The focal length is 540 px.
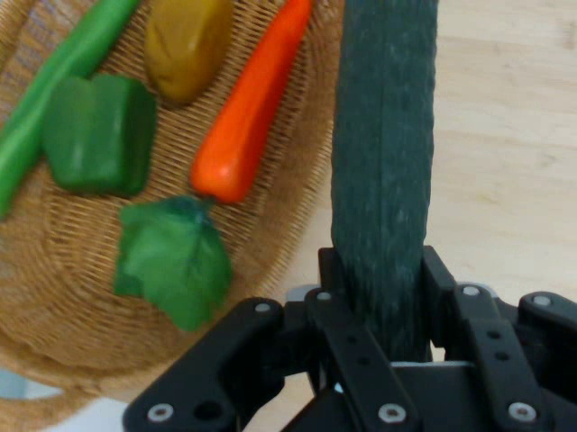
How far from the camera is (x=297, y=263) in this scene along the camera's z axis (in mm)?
383

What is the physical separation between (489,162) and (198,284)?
0.699ft

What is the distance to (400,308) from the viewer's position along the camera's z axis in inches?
6.66

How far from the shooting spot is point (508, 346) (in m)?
0.114

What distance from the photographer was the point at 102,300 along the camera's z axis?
0.406m

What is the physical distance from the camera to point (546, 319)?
141 mm

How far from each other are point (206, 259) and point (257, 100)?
0.118m

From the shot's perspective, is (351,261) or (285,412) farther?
(285,412)

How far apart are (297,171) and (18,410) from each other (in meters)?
0.237

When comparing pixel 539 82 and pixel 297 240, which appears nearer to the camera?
pixel 297 240

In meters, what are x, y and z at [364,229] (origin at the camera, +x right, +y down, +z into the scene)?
(0.024, 0.005, 0.173)

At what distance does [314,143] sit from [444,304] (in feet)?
0.804

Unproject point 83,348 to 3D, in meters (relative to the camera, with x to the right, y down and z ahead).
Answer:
(-0.139, 0.091, 0.373)

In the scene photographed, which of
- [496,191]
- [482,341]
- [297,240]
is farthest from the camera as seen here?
[496,191]

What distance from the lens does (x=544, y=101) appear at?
1.238ft

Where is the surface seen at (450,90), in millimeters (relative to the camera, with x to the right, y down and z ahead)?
(114, -89, 389)

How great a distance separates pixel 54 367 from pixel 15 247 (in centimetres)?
11.3

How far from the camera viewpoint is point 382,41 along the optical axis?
0.178 m

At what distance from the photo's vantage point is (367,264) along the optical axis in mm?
172

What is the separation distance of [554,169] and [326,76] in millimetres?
169

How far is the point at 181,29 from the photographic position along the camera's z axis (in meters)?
0.367

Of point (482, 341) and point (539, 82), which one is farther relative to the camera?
point (539, 82)

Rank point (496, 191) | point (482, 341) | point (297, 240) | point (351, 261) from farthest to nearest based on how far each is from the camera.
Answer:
point (496, 191) > point (297, 240) > point (351, 261) > point (482, 341)
